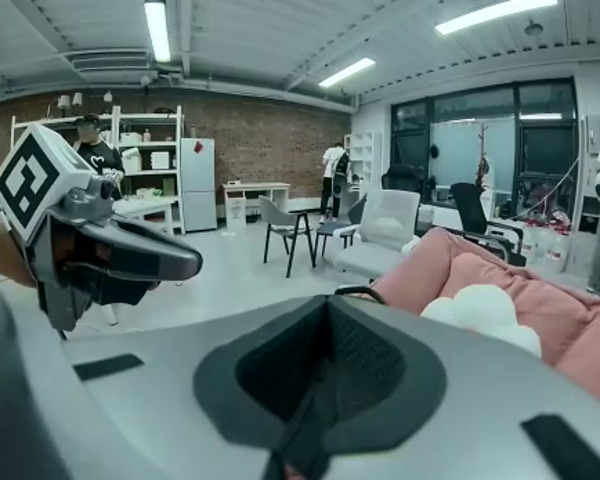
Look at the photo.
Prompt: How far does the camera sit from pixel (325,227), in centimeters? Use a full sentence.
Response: Seen from the camera, pixel (325,227) lies at a depth of 228.7 centimeters.

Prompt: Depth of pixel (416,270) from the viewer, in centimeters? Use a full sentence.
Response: The estimated depth of pixel (416,270) from the camera is 58.6 centimeters.

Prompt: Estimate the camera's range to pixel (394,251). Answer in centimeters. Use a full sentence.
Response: Pixel (394,251) appears at a camera distance of 152.9 centimeters.

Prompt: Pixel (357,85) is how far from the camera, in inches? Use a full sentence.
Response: Relative to the camera, pixel (357,85) sits at a depth of 140.3 inches.

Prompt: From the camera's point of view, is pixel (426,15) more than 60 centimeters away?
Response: Yes.

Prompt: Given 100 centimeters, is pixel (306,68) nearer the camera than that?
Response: No.

